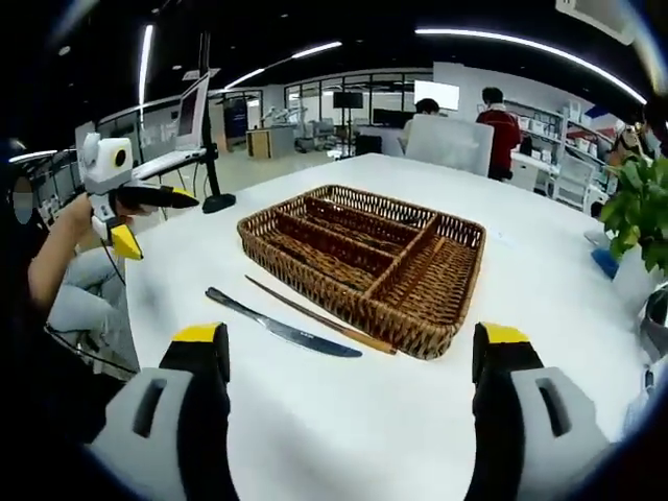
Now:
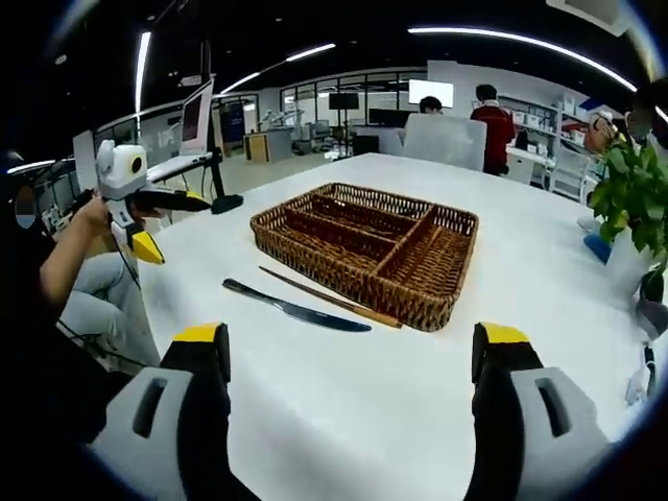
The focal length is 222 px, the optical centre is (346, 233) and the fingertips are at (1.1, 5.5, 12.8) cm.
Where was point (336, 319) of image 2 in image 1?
[324, 341]
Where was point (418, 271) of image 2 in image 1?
[417, 289]
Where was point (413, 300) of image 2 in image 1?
[410, 328]
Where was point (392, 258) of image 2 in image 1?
[389, 275]
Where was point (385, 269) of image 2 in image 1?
[381, 288]
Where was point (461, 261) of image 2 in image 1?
[466, 279]
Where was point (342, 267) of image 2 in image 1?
[332, 285]
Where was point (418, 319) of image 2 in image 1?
[414, 347]
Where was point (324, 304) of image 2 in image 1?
[311, 323]
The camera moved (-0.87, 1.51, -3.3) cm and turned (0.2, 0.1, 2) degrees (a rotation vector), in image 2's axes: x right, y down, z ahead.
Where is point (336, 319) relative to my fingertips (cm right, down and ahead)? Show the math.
In image 1: (324, 341)
Lens distortion: too large to triangulate
Estimated depth ~ 24.6 cm
Right of the camera ~ -1.1 cm
Down from the camera ~ 10.1 cm
Offset = (right, down, depth) - fingertips = (-1.1, 10.1, 24.6) - (1.1, 5.5, 12.8) = (-2.2, 4.6, 11.8) cm
Would the fingertips close on that exact spot? no
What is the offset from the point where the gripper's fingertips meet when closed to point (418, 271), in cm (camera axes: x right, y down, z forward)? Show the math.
In image 1: (417, 289)
Lens distortion: small
Without the rotation = (417, 289) rotated by (-0.2, -0.1, -2) degrees = (419, 287)
Shift in y = 287 - 271 = 16 px
Pixels from centre = 287 - 233 = 54 px
Depth = (focal length * move down - pixels from centre * move ahead) / shift = (222 * 1.51 - 54 * (-3.3)) / 16 = (335.22 - (-178.2)) / 16 = 513.42 / 16 = 32.1 cm
Right of the camera ~ 10.9 cm
Down from the camera ~ 5.9 cm
Offset = (right, down, depth) - fingertips = (10.9, 5.9, 32.1) - (1.1, 5.5, 12.8) = (9.8, 0.4, 19.3) cm
Would the fingertips close on that exact spot? no
